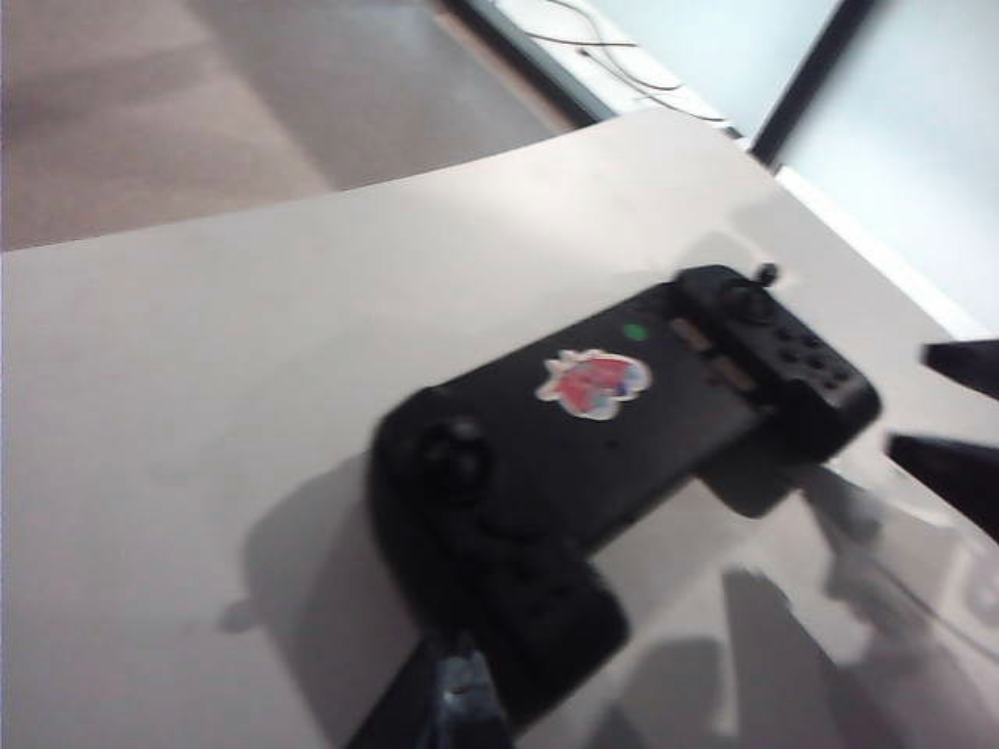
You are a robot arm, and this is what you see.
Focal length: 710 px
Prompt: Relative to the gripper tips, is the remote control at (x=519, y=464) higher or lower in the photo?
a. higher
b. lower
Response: a

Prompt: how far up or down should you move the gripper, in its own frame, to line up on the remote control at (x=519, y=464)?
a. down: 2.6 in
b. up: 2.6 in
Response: a

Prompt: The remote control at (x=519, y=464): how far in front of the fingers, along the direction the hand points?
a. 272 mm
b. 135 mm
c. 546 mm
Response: b

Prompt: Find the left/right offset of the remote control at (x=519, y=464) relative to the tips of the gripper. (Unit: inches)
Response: Right: 0.4 in.

